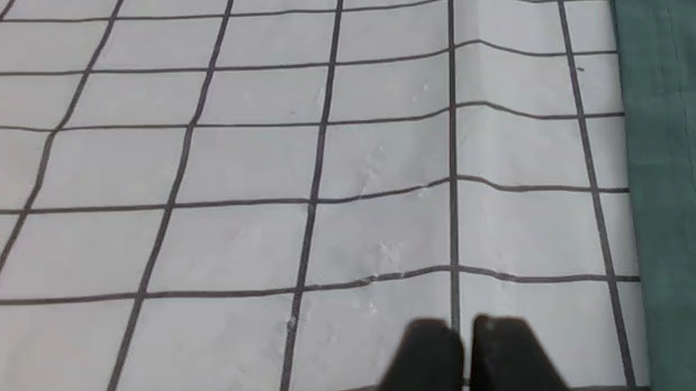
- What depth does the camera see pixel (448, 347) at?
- 4.2 in
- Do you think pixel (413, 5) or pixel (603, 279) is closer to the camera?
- Pixel (603, 279)
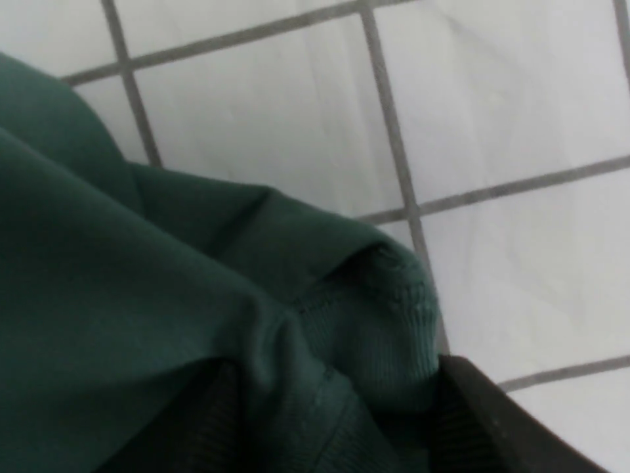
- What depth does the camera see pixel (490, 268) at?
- 6.1 in
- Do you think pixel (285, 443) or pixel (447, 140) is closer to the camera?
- Pixel (285, 443)
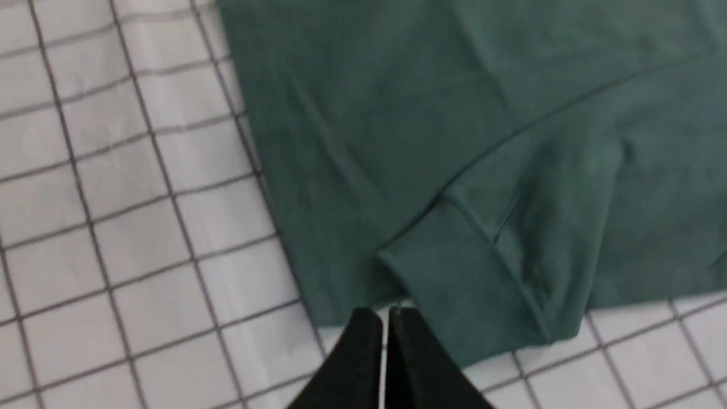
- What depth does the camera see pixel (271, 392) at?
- 11.2 in
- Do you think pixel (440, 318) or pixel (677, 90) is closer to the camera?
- Pixel (440, 318)
